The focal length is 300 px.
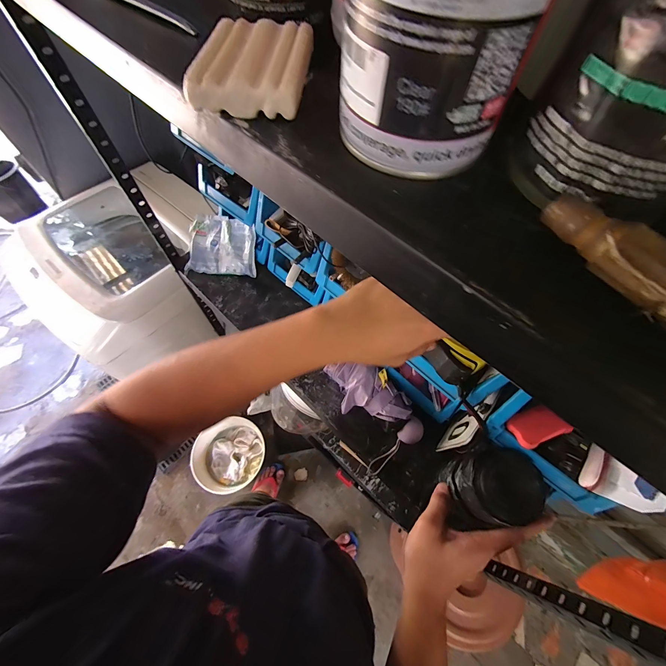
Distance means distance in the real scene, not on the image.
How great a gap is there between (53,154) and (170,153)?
1.771ft

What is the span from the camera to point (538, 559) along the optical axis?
1.303 metres

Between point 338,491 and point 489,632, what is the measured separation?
2.187 feet

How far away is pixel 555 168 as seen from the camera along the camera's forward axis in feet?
0.329

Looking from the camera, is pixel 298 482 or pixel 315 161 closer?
pixel 315 161

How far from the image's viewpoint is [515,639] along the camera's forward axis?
3.735 ft

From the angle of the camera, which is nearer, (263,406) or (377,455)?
(377,455)

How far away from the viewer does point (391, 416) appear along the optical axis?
44.9 centimetres

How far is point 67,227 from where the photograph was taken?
0.893 m

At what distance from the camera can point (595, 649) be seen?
3.743 ft

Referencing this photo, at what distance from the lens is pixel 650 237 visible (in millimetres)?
86

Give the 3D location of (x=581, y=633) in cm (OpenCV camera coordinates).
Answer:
(96.1, 116.0, 116.3)

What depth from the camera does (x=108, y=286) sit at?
2.504ft

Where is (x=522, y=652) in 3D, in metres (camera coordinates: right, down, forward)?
(0.712, 1.199, 1.129)

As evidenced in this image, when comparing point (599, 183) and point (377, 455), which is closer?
point (599, 183)

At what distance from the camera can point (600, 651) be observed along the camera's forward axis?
3.716 feet

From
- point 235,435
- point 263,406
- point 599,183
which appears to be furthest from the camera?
point 235,435

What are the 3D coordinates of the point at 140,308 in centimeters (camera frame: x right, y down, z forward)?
(-48.4, -6.1, 75.8)

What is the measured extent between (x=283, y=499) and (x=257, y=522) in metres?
1.064

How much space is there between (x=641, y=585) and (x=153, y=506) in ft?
5.184

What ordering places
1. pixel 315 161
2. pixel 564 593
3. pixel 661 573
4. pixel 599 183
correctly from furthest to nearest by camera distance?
pixel 661 573 > pixel 564 593 > pixel 315 161 > pixel 599 183

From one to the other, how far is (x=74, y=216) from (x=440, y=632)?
1.269m

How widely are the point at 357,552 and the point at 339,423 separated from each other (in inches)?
42.86
